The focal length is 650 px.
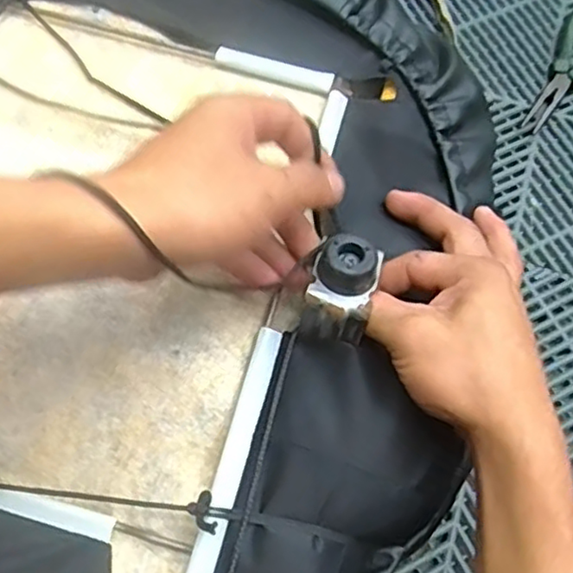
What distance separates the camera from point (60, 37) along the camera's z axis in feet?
1.389

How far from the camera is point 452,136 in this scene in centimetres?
42.2

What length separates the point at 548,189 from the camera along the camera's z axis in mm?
709

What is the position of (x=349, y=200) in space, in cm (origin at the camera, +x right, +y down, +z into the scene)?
(3.9, -5.3, 40.7)

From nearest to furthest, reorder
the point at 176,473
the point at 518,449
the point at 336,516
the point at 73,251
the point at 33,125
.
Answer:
1. the point at 73,251
2. the point at 518,449
3. the point at 336,516
4. the point at 176,473
5. the point at 33,125

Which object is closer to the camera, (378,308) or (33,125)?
(378,308)

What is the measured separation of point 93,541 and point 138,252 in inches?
6.98

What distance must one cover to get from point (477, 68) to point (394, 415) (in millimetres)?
561

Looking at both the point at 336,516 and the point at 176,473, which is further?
the point at 176,473

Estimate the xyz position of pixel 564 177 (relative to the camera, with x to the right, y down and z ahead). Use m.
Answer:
(0.298, -0.116, 0.716)

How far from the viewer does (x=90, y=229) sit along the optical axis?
253 mm

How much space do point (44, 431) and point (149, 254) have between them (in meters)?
0.156

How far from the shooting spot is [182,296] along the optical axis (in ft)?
1.202

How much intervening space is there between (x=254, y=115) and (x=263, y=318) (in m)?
0.116

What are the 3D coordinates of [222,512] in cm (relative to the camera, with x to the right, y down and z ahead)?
(-3.2, 11.4, 32.4)

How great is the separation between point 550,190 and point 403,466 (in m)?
0.476

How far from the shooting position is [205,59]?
16.94 inches

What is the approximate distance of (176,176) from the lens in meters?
0.266

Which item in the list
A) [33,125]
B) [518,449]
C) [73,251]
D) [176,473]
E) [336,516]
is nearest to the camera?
[73,251]

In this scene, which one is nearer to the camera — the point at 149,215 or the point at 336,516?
the point at 149,215

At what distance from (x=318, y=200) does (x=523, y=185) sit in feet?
1.554

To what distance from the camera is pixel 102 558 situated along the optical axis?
34.2 cm

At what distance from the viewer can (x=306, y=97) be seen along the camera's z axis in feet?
1.390
